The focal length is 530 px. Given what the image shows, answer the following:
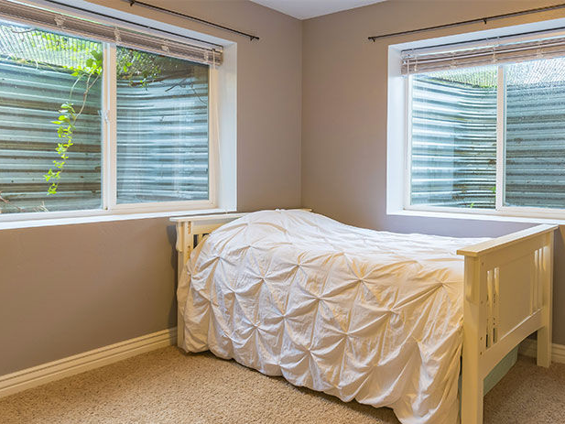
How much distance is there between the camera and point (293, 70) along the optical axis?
12.2 ft

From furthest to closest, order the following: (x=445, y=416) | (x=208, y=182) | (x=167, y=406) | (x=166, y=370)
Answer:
(x=208, y=182), (x=166, y=370), (x=167, y=406), (x=445, y=416)

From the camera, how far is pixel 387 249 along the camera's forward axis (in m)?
2.53

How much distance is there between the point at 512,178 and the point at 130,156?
7.24 feet

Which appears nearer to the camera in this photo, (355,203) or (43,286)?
(43,286)

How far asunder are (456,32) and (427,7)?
0.83ft

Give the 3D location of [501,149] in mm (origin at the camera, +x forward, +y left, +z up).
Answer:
(3135, -1294, 368)

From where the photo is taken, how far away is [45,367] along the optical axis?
98.4 inches

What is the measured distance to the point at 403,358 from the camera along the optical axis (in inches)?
79.9

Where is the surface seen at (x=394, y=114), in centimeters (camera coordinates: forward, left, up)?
(342, -72, 63)

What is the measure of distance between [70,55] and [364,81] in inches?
69.7

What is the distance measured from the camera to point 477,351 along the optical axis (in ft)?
6.10

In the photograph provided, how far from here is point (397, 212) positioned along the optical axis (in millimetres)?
3399

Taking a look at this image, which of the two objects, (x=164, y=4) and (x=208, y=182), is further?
(x=208, y=182)

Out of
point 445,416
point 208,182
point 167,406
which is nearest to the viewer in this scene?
point 445,416

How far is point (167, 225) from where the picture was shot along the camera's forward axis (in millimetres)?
2999

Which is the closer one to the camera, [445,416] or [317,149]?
[445,416]

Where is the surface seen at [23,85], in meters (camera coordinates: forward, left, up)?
(2.55, 1.23, 0.60)

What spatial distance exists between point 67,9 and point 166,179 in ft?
3.45

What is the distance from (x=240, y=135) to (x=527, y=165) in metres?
1.72

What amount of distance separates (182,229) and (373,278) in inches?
46.9

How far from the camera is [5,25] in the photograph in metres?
2.46

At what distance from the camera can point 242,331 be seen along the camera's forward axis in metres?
2.65
